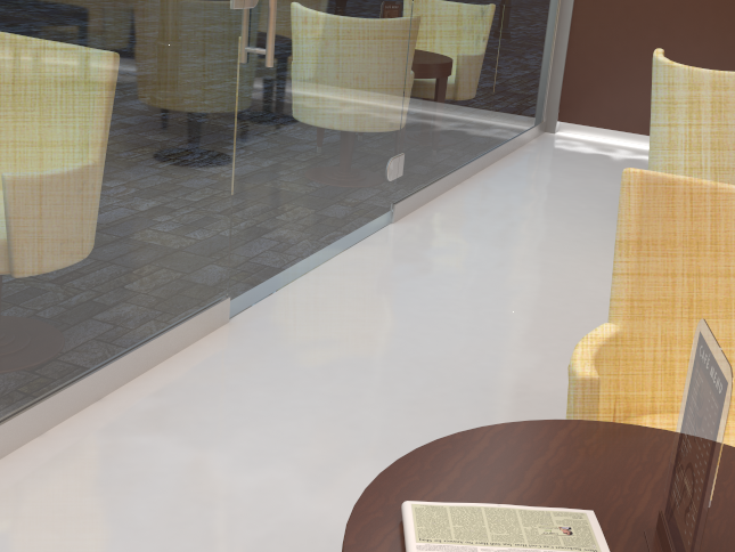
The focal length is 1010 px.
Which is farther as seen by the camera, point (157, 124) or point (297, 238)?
point (297, 238)

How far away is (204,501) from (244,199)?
1378 mm

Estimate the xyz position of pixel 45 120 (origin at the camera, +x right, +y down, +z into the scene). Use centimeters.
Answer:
(-84, -41, 266)

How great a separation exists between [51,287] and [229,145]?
0.96 m

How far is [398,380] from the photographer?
3.45 m

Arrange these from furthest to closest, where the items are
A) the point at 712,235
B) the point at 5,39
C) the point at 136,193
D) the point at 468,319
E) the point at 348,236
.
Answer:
the point at 348,236, the point at 468,319, the point at 136,193, the point at 5,39, the point at 712,235

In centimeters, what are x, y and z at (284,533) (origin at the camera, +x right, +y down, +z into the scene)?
(-21, 64, 256)

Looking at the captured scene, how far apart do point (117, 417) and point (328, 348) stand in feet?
2.86

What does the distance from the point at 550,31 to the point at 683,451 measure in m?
6.70

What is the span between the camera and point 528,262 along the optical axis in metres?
4.81

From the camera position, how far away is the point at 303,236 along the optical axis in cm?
429

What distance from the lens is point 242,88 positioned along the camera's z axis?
3.55 m

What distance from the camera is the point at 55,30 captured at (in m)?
2.62

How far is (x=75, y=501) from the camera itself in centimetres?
262

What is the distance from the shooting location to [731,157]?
462 centimetres

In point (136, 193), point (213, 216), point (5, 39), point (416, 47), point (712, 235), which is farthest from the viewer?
point (416, 47)

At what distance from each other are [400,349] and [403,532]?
234 cm

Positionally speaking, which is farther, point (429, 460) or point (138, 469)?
point (138, 469)

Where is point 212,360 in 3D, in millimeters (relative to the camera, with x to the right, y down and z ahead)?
(-527, 288, 3478)

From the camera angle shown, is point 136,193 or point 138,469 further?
point 136,193

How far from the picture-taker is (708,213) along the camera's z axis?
7.29 ft

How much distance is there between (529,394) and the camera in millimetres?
3435

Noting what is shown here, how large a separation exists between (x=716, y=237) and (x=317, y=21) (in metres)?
2.20
